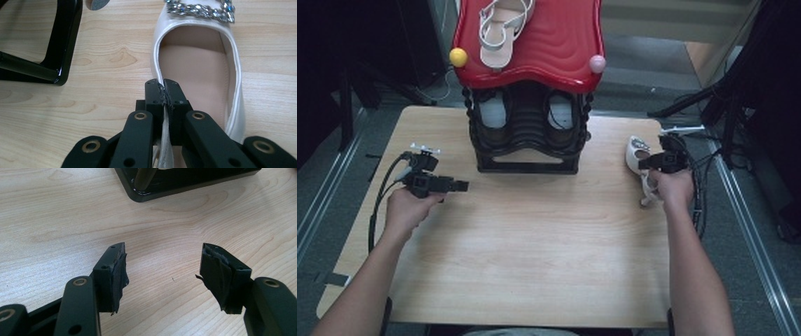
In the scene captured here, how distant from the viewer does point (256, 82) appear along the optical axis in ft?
0.465

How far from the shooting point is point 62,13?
23.0 cm

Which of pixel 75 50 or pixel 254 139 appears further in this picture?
pixel 75 50

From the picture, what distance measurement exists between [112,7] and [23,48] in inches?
6.95

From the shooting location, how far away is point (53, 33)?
226mm

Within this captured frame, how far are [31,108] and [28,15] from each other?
0.174 m

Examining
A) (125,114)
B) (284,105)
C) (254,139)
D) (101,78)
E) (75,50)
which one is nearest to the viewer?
(254,139)

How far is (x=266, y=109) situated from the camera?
0.135m

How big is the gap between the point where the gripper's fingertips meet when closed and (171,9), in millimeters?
76

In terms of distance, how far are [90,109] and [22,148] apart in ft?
0.409

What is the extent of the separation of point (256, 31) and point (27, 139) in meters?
0.316

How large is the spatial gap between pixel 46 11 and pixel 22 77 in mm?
121

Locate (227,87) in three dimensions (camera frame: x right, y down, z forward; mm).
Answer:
(76, 4, 146)

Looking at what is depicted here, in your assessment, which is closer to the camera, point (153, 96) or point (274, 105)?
point (153, 96)

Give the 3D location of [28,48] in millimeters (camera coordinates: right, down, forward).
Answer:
(-204, -61, 257)

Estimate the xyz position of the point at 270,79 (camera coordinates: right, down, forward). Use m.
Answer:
(0.112, -0.004, 0.138)

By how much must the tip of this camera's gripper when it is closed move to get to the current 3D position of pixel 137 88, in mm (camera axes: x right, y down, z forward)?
(-21, -1, 66)

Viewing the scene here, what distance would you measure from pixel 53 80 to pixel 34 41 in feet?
0.341

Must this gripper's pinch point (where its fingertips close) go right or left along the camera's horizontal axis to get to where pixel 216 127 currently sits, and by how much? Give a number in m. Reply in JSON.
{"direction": "right", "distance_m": 0.020}

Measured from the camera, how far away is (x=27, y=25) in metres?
0.271

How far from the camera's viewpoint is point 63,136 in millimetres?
197

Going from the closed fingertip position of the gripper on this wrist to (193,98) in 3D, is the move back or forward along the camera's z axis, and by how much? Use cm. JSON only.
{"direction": "forward", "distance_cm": 4.3}

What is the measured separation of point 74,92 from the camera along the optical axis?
0.206m

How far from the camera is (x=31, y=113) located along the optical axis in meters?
0.223

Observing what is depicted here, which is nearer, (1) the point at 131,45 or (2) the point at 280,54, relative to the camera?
(2) the point at 280,54

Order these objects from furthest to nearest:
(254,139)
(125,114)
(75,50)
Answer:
1. (75,50)
2. (125,114)
3. (254,139)

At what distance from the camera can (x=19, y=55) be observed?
25.9cm
